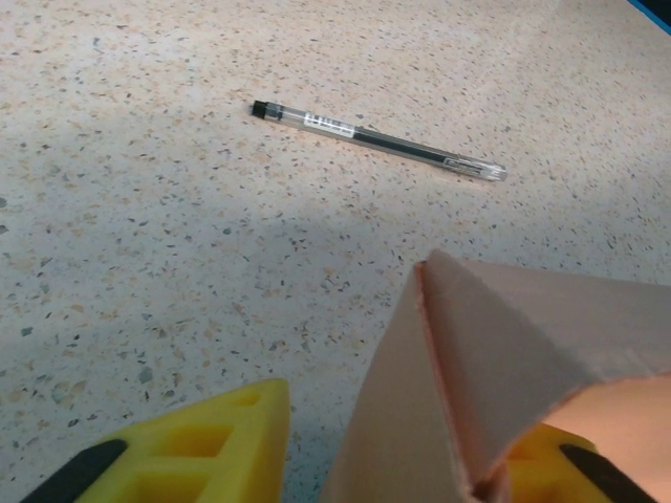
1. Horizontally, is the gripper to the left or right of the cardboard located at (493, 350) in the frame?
Left
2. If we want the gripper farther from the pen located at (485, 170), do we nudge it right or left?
Left
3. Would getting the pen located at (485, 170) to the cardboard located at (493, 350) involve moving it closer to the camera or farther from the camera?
Closer
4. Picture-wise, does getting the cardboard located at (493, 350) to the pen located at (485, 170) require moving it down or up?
Up
